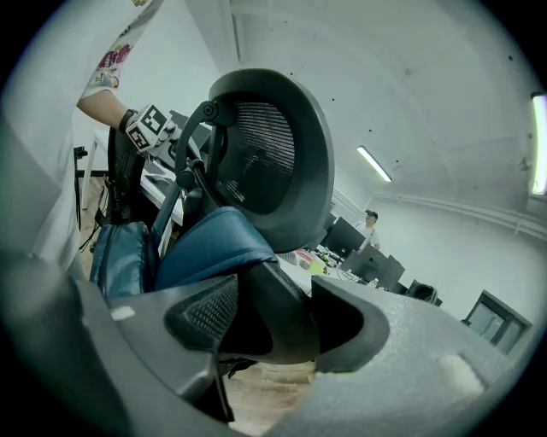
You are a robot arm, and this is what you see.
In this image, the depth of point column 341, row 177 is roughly 3.27 m.
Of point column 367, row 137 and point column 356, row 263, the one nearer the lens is point column 356, row 263.
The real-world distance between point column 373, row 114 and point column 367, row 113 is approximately 0.12 m.
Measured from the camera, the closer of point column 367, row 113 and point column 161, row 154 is point column 161, row 154.
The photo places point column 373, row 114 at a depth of 1.67 m.
